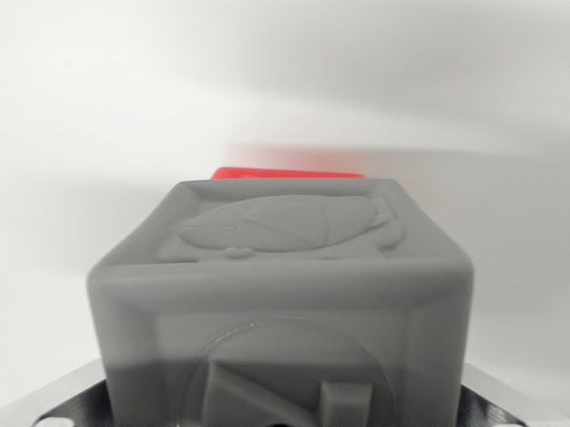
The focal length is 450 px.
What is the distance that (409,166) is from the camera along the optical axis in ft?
0.542

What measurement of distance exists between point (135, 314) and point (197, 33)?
11.1cm

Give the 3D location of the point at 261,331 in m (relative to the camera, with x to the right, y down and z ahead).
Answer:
(-0.005, 0.019, 0.075)

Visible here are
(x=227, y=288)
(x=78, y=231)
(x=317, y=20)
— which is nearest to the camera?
(x=227, y=288)

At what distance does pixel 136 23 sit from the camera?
0.152 meters

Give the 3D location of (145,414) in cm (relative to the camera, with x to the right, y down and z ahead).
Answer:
(-2.7, 3.7, 8.4)

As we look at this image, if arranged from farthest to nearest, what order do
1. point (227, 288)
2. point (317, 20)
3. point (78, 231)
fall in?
point (78, 231) > point (317, 20) > point (227, 288)

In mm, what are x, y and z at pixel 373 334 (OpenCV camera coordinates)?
(14, 20, 77)

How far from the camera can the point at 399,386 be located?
0.268 ft

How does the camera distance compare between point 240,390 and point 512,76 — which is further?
point 512,76

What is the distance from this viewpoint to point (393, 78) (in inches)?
6.16

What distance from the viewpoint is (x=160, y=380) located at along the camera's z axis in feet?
0.262

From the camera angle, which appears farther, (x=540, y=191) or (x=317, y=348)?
(x=540, y=191)

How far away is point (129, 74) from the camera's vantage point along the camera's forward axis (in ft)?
0.515

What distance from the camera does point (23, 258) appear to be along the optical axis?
17.7cm

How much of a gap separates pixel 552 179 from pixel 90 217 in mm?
172

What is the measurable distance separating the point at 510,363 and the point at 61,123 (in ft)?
0.650

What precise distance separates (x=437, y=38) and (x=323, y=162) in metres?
0.056

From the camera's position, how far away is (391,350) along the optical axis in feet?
0.257

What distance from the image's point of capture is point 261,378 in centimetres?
7.9

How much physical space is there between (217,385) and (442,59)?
0.427 ft

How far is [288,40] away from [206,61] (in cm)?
2.9

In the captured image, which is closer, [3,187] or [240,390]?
[240,390]
